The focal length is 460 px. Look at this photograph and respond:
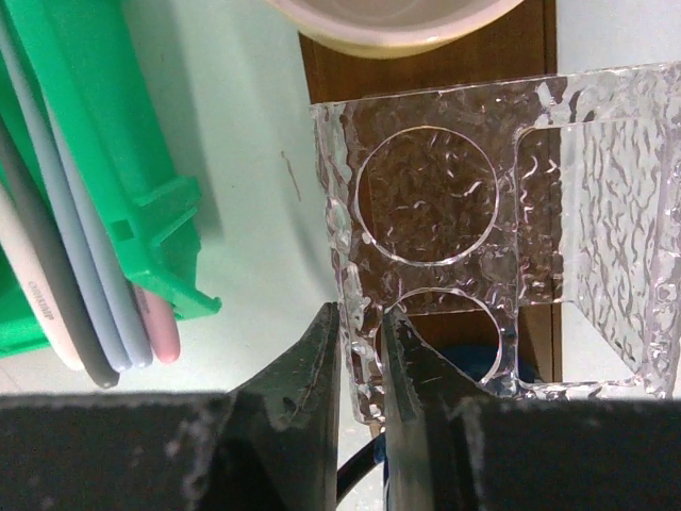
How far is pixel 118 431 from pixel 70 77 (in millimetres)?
144

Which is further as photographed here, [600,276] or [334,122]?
[600,276]

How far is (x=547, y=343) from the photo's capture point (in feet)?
0.72

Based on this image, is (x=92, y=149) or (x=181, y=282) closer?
(x=92, y=149)

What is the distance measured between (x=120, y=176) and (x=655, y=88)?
159 mm

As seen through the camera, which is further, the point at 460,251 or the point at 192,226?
the point at 192,226

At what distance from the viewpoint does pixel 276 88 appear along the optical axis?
0.21 m

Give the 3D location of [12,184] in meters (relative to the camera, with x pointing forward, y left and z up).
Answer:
(0.193, 0.135, 0.029)

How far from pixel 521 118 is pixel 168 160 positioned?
0.541ft

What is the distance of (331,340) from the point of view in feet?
0.35

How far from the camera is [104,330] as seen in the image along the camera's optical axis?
7.36 inches

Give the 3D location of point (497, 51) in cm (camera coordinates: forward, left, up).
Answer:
(17.8, -6.2, 8.1)

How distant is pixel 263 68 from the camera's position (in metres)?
0.21

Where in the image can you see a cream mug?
[398, 19]

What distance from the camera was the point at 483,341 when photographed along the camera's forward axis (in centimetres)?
20.5

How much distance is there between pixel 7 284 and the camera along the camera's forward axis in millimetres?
233

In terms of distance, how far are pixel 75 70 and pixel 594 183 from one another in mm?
164

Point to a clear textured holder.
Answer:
(547,202)

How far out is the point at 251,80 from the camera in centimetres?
21.2
